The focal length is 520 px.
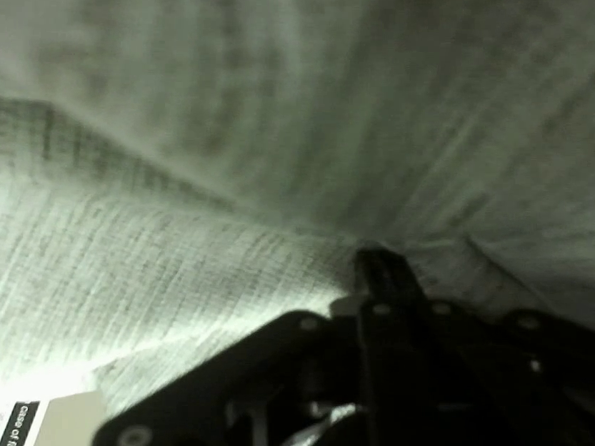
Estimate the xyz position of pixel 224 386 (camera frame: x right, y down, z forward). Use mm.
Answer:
(-14, 31, 99)

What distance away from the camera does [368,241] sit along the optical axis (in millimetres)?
155

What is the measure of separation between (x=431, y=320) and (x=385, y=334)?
0.050 feet

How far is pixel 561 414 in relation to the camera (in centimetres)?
8.7

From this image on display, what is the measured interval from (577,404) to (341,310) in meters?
0.058

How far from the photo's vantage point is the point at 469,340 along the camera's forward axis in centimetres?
11.2

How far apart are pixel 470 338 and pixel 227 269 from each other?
2.79 inches

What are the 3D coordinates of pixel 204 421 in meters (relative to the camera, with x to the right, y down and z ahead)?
(-0.016, 0.035, 0.091)

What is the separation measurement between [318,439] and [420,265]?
72 mm

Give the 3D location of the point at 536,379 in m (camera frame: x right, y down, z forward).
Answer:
(0.043, 0.028, 0.096)

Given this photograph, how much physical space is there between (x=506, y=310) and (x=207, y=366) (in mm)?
83

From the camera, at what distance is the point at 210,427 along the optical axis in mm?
90

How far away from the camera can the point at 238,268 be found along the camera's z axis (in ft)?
0.503

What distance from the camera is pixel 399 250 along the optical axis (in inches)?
6.05

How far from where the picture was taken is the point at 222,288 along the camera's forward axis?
0.156 metres

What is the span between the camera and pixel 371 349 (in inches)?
4.14

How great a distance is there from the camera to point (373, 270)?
15.2 cm
